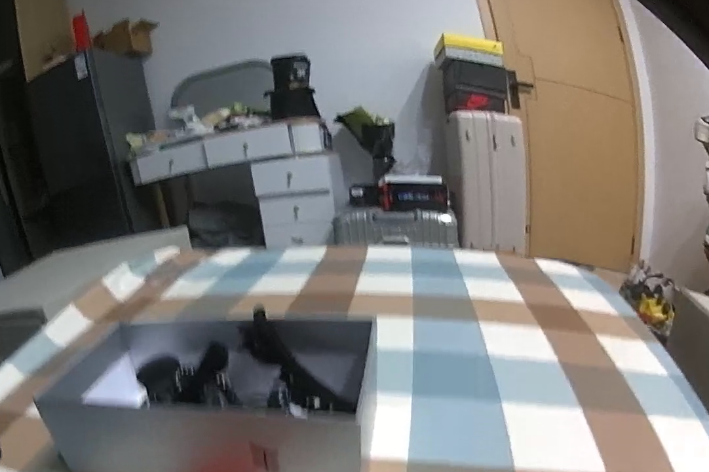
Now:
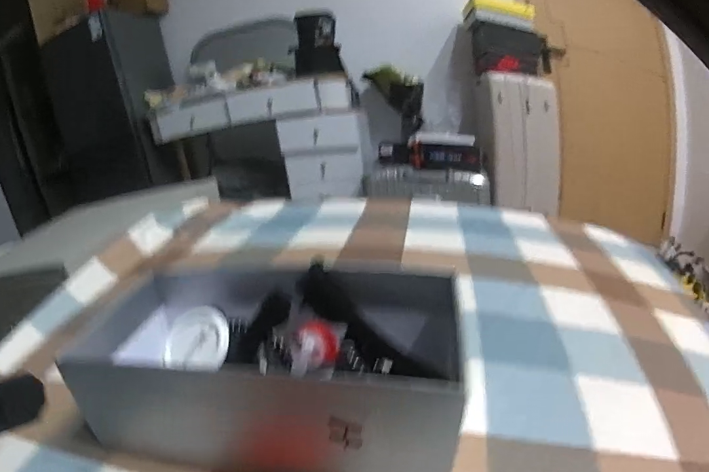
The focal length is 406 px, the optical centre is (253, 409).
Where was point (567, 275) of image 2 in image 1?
[510, 309]
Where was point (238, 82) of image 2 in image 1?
[216, 125]
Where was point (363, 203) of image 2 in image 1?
[322, 251]
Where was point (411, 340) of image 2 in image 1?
[341, 379]
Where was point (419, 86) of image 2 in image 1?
[390, 126]
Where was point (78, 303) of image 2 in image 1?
[55, 346]
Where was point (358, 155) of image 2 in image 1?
[330, 197]
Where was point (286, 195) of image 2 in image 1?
[258, 239]
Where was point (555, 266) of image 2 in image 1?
[500, 302]
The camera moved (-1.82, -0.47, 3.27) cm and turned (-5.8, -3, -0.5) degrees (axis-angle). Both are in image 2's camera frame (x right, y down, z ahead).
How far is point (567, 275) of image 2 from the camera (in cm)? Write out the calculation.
Match in image 1: (510, 309)
Lens distortion: too large to triangulate
Depth by eye: about 28.1 cm
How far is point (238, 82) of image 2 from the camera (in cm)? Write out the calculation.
Match in image 1: (216, 125)
Lens distortion: too large to triangulate
Depth by eye: about 137.4 cm
